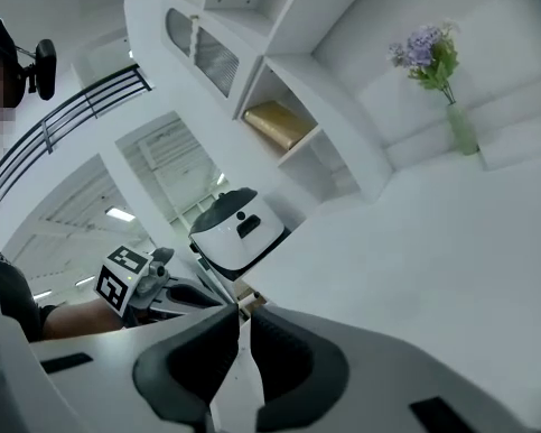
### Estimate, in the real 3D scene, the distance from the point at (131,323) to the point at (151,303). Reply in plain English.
Roughly 4.6 centimetres.

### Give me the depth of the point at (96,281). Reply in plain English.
It's roughly 15.4 centimetres from the lens.

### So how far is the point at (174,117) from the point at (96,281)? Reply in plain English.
roughly 226.2 centimetres

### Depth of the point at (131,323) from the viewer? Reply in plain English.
I'd say 16.5 centimetres.

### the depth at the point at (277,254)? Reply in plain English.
Approximately 59.4 centimetres.

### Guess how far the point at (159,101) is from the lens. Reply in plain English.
It's about 155.2 centimetres away.

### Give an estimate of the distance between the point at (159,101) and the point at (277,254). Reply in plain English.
It's about 225.6 centimetres.

